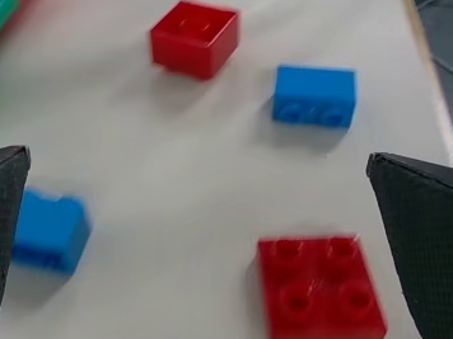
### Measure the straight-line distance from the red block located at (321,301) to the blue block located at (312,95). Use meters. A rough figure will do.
approximately 0.09 m

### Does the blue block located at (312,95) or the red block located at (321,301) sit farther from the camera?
the blue block

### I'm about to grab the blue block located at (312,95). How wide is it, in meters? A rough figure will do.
approximately 0.03 m

